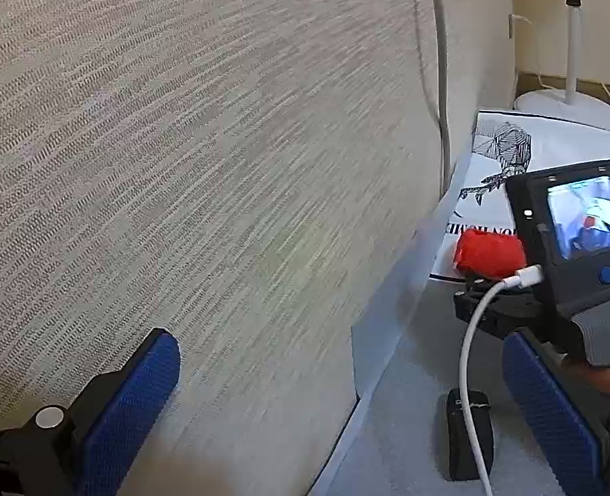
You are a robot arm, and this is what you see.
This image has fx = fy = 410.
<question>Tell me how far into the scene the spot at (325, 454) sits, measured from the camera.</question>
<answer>26.3 cm.</answer>
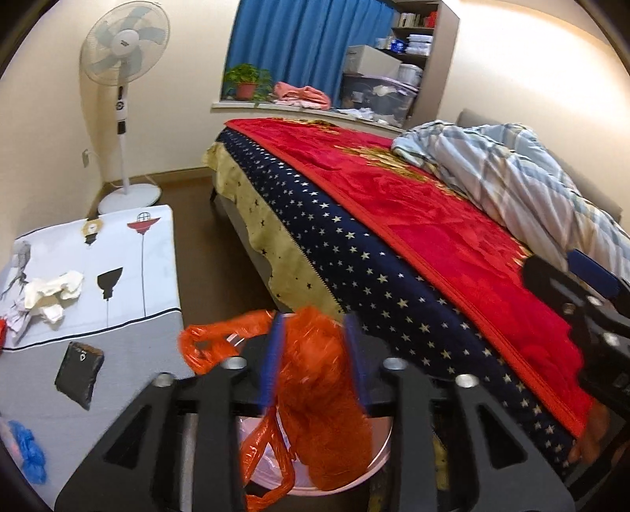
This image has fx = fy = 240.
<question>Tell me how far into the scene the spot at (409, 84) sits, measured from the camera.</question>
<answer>185.7 cm.</answer>
